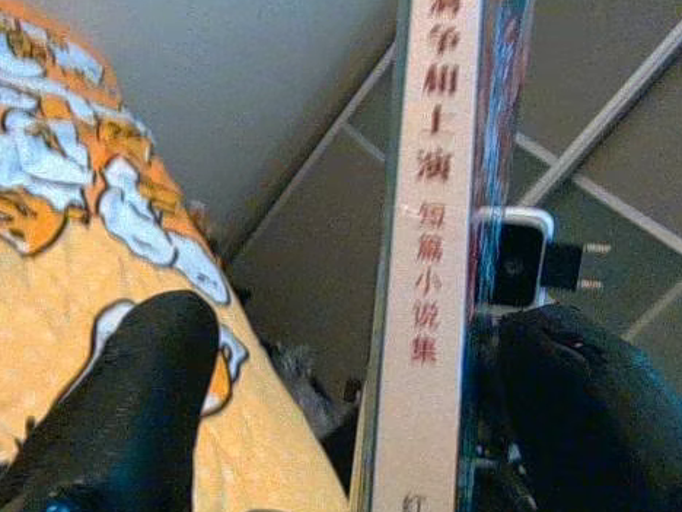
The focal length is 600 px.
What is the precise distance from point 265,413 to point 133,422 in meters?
0.53

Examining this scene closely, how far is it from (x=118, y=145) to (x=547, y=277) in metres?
0.77

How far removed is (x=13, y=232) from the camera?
0.53 metres

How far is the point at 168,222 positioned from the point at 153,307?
0.72 metres

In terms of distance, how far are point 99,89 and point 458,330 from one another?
112.9 cm

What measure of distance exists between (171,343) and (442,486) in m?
0.04

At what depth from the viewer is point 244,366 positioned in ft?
1.99

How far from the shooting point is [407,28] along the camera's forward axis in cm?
7.8

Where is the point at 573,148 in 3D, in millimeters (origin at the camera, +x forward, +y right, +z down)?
(1245, 474, -219)

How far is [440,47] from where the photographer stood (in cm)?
7.6

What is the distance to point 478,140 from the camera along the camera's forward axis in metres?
0.08

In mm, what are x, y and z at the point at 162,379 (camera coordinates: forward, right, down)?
(73, -23, 16)

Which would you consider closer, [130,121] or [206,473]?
[206,473]

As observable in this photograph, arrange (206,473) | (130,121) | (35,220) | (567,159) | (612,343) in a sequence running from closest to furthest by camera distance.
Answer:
(612,343) < (206,473) < (35,220) < (130,121) < (567,159)

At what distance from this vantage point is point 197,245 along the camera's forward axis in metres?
0.79

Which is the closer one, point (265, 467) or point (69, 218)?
point (265, 467)

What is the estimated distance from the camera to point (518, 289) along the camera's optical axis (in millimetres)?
280

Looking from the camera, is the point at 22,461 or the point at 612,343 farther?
the point at 612,343

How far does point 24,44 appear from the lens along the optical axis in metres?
0.96

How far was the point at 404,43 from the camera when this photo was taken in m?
0.08

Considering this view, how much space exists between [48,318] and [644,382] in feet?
1.57

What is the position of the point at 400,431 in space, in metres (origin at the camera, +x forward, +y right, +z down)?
(0.069, 0.007, 0.020)

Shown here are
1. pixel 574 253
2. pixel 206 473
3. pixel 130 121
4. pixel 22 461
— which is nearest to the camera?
pixel 22 461
